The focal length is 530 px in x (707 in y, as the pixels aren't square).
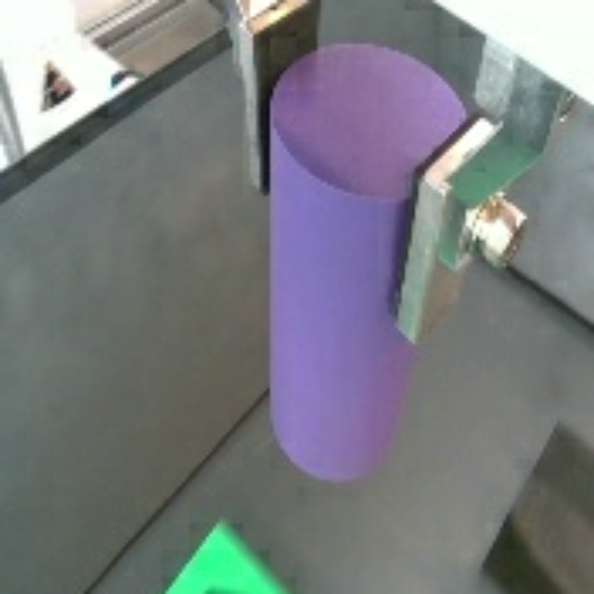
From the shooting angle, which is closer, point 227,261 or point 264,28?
point 264,28

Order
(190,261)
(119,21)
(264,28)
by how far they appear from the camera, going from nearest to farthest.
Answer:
1. (264,28)
2. (190,261)
3. (119,21)

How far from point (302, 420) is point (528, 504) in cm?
31.2

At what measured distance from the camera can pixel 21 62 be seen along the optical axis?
50.5cm

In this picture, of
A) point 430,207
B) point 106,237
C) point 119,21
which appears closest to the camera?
point 430,207

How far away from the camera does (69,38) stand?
1.759 ft

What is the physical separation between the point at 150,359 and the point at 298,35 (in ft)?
1.02

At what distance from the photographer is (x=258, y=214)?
0.48m

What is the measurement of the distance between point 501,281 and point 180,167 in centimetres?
33.2

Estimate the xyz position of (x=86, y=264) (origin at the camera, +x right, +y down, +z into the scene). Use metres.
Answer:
(-0.158, -0.018, 0.401)

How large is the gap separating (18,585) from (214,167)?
0.924 feet

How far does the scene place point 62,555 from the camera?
383mm

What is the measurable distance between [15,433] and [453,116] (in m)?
0.35

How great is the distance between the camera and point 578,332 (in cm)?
50.8

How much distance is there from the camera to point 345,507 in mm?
424

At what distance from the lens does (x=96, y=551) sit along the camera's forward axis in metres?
0.40

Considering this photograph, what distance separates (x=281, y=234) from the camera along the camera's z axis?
143mm

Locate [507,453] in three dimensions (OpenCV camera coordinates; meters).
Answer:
(0.182, 0.102, 0.444)

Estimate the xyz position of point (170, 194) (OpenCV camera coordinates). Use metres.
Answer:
(-0.103, -0.062, 0.437)

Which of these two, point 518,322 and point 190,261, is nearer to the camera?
point 190,261

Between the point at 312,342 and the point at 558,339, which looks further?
the point at 558,339

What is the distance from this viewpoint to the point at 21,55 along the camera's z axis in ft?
1.65

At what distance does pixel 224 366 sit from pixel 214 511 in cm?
9.1
